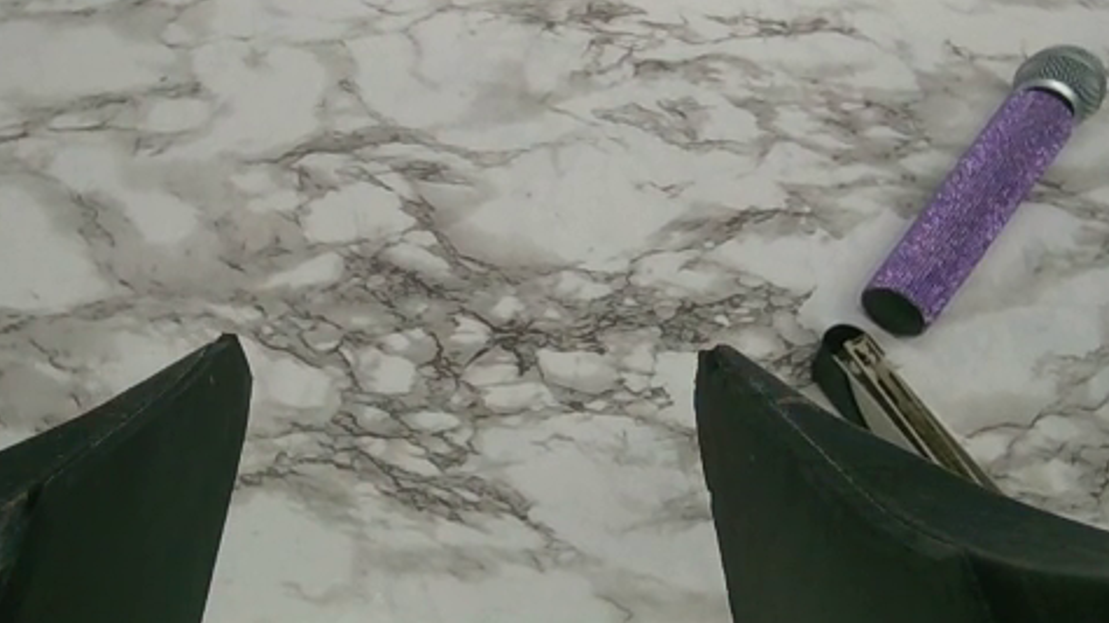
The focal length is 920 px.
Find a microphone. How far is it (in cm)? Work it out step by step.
Location: (1058, 89)
Endpoints: (955, 166), (1015, 212)
Size in pixels = √((1015 − 955)² + (212 − 166)²) = 76 px
Actual size ≈ 4.0 cm
Depth = focal length × actual size / size in pixels = 920 × 4.0 / 76 = 48.4 cm
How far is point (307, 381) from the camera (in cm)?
43.8
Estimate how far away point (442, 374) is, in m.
0.45
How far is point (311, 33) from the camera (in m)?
0.57
